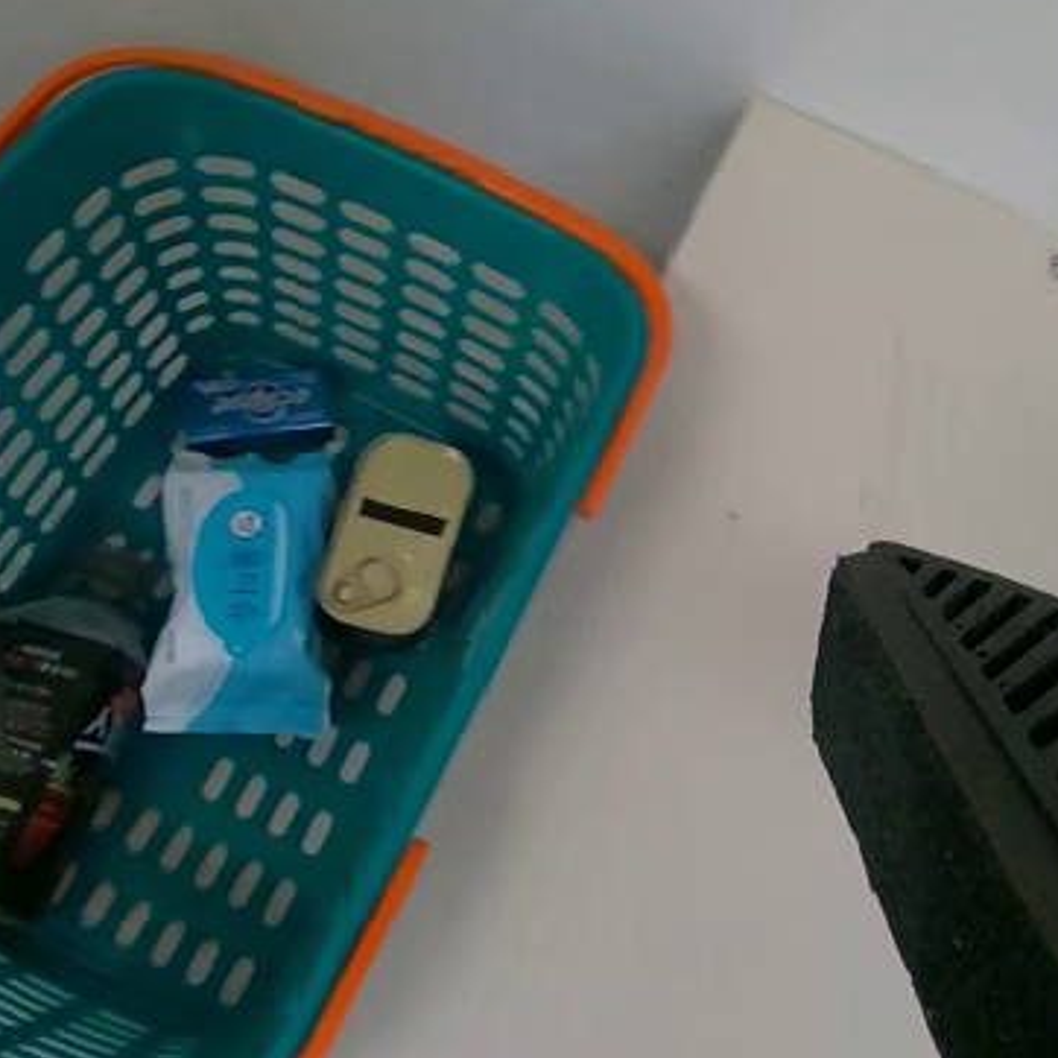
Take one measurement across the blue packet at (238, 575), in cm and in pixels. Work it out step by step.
Physical size ≈ 13.7 cm
Opposite edges: (235, 731), (242, 456)
Size in pixels = √((242 − 235)² + (731 − 456)²) = 275 px
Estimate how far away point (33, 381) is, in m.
0.498
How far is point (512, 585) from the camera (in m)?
0.383
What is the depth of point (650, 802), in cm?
42.2
